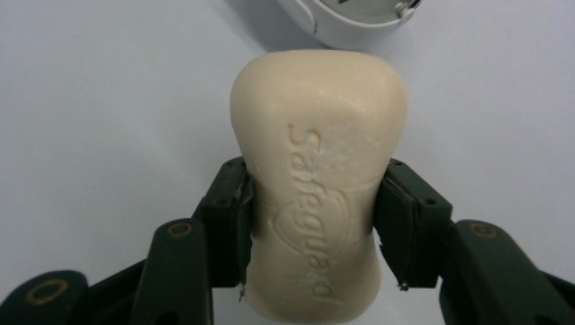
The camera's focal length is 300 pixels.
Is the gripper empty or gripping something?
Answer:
Gripping something
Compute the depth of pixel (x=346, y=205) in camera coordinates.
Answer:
approx. 0.083 m
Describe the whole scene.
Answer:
A black two-fingered gripper holds a cream-coloured bar of Safeguard soap by its narrow middle. Behind it is a plain, pale surface. Part of a rounded white object shows at the top edge of the photo.
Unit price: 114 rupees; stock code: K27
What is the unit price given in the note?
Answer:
The unit price is 114 rupees.
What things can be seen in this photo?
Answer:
Bar of soap, black gripper, part of a white object, pale surface
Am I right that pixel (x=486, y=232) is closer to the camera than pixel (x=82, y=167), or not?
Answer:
yes
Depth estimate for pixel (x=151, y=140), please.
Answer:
approx. 0.179 m
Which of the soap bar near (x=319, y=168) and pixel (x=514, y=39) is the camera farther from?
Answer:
pixel (x=514, y=39)
